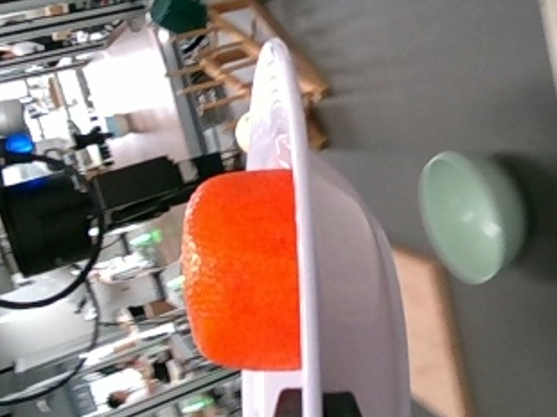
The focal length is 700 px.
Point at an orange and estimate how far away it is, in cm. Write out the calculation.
Pixel: (245, 270)
Edges: (235, 173), (245, 369)
Size in pixels = sqrt((245 - 235)^2 + (369 - 173)^2) = 196 px
Physical size: about 5.9 cm
Depth = focal length * physical size / size in pixels = 700 * 5.9 / 196 = 21.1 cm
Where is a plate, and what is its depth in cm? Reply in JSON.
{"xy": [349, 283], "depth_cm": 17.1}
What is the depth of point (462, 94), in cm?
71.9
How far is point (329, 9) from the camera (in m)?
0.935
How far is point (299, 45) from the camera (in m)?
1.066
